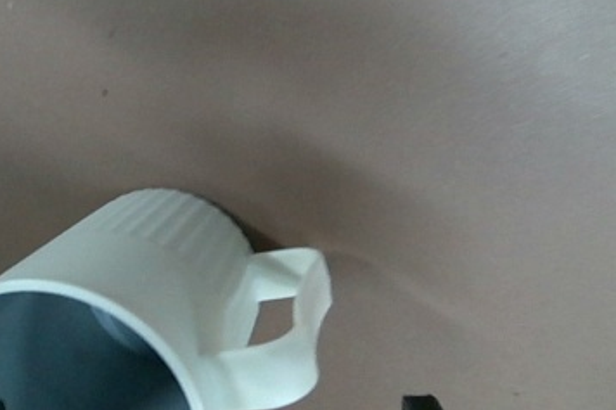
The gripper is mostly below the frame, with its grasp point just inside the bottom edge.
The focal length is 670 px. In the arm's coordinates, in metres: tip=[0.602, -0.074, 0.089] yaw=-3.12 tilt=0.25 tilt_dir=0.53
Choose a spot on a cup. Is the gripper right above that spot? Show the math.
Cup: pixel (115, 352)
Spot straight below the gripper: (215, 391)
Gap right in the picture ≈ -0.062 m
Gap up in the picture ≈ -0.036 m, ignoring height (the point only appears above the landing spot because of the viewpoint)
Picture right, in the arm's axes = (cos(yaw), sin(yaw)) = (cos(-3.12), sin(-3.12)) = (-1.000, -0.022)
Picture up, in the arm's axes = (-sin(yaw), cos(yaw)) = (0.022, -1.000)
Move = gap right · picture right + gap up · picture up = -0.062 · (-1.000, -0.022) + (-0.036) · (0.022, -1.000) = (0.061, 0.037) m
Goal = tip + move = (0.602, -0.074) + (0.061, 0.037) = (0.663, -0.037) m
Length of the move = √(0.061² + 0.037²) = 0.071 m
Lined up (within 0.02 m)? 0.071 ≥ 0.02, so no
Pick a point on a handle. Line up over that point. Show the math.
Handle: pixel (269, 376)
Spot straight below the gripper: (215, 391)
Gap right in the picture ≈ 0.013 m
Gap up in the picture ≈ 0.004 m
Picture right, in the arm's axes = (cos(yaw), sin(yaw)) = (cos(-3.12), sin(-3.12)) = (-1.000, -0.022)
Picture up, in the arm's axes = (-sin(yaw), cos(yaw)) = (0.022, -1.000)
Move = gap right · picture right + gap up · picture up = 0.013 · (-1.000, -0.022) + 0.004 · (0.022, -1.000) = (-0.013, -0.004) m
Goal = tip + move = (0.602, -0.074) + (-0.013, -0.004) = (0.589, -0.078) m
Length of the move = √((-0.013)² + (-0.004)²) = 0.014 m
Lined up before moving (within 0.02 m)? 0.014 < 0.02, so yes
